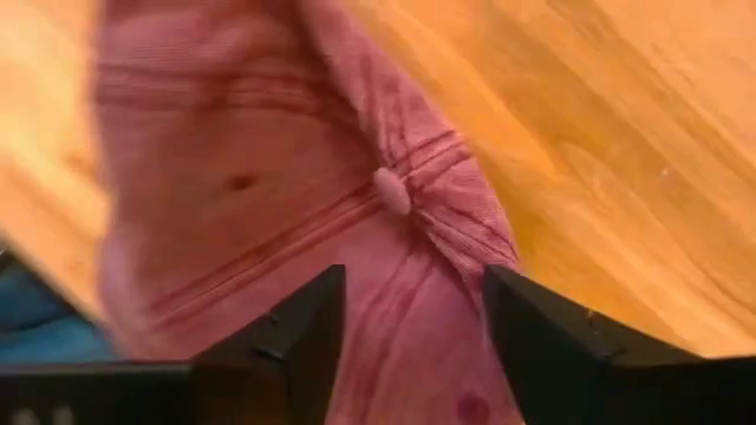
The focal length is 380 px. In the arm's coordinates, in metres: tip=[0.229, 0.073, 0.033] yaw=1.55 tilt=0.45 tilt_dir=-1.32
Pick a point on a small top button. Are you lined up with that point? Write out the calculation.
Small top button: pixel (392, 188)
Where the gripper would land: (449, 235)
Error right in the image ≈ -0.023 m
Error up in the image ≈ 0.013 m
Image right, in the arm's axes = (cos(yaw), sin(yaw)) = (cos(1.55), sin(1.55)) = (0.021, 1.000)
Image up, in the arm's axes = (-sin(yaw), cos(yaw)) = (-1.000, 0.021)
Move = error right × image right + error up × image up = -0.023 × (0.021, 1.000) + 0.013 × (-1.000, 0.021) = (-0.013, -0.023) m
Goal = tip + move = (0.229, 0.073) + (-0.013, -0.023) = (0.216, 0.050) m
Distance to move = √((-0.013)² + (-0.023)²) = 0.026 m
Lined up (within 0.02 m)? 0.026 ≥ 0.02, so no
